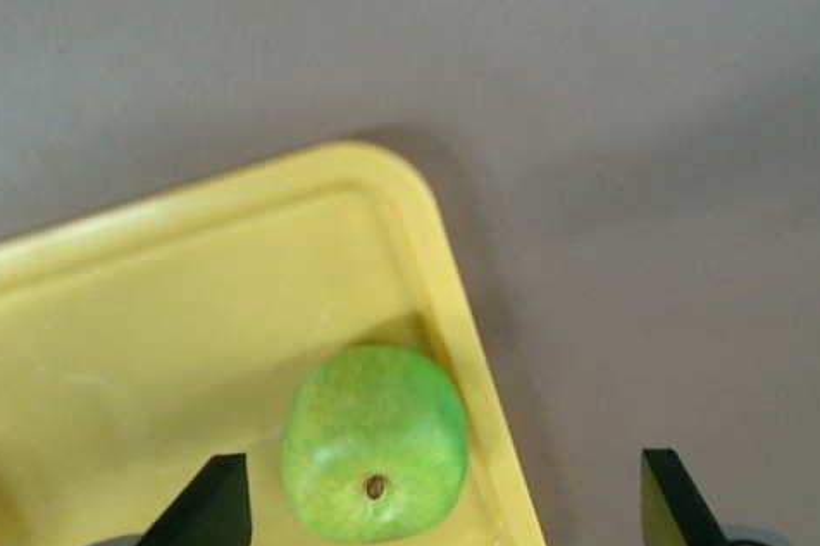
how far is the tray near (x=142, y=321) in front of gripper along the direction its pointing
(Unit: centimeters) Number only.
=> 14
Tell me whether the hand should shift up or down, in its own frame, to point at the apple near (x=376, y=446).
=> down
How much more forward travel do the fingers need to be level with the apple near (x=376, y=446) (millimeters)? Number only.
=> 87
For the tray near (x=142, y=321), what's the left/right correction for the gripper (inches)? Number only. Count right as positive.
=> -6
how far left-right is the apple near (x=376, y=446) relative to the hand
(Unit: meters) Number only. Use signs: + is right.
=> -0.03
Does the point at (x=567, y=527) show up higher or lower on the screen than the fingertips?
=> lower
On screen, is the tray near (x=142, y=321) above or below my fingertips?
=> above
